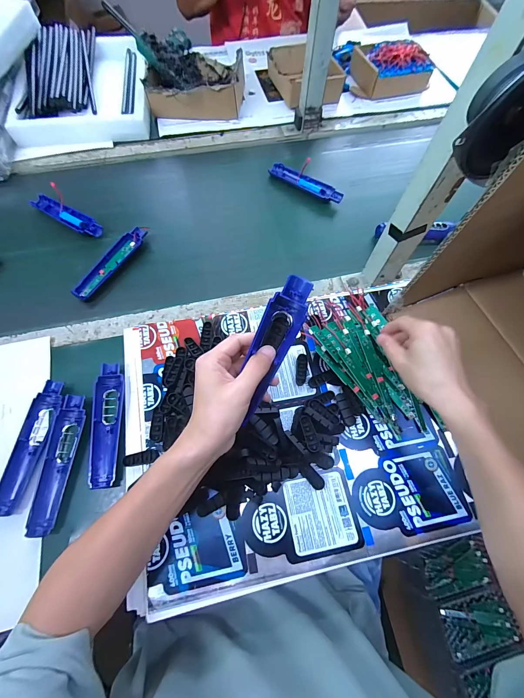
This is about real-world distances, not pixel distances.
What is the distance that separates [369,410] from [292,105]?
0.736 meters

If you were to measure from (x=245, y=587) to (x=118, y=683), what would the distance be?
7.25 inches

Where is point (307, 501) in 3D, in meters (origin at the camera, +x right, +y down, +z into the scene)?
(0.060, 0.199, 0.388)

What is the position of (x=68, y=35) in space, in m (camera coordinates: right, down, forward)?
(-0.479, -0.775, 0.739)

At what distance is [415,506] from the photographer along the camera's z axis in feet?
1.266

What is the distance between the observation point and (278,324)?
31.1cm

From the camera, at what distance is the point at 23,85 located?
677mm

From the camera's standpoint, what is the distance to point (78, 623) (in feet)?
0.885

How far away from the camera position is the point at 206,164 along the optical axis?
66.0cm

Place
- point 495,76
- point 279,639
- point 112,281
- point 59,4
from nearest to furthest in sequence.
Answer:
point 495,76 < point 279,639 < point 112,281 < point 59,4

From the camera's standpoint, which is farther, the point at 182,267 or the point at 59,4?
the point at 59,4

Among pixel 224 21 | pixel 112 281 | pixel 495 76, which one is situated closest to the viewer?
pixel 495 76

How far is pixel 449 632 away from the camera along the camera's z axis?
61.8 cm

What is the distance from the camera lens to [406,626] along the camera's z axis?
0.693 m

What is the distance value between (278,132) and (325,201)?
9.49 inches

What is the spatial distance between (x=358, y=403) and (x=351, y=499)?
0.128m

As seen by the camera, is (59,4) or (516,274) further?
(59,4)

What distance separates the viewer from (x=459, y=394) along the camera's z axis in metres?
0.310

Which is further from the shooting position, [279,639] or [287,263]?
[287,263]

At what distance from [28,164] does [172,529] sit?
2.611 ft

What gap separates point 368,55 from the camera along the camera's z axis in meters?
0.745

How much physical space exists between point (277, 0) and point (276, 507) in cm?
130.8

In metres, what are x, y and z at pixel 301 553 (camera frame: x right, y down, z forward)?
(0.048, 0.248, 0.361)
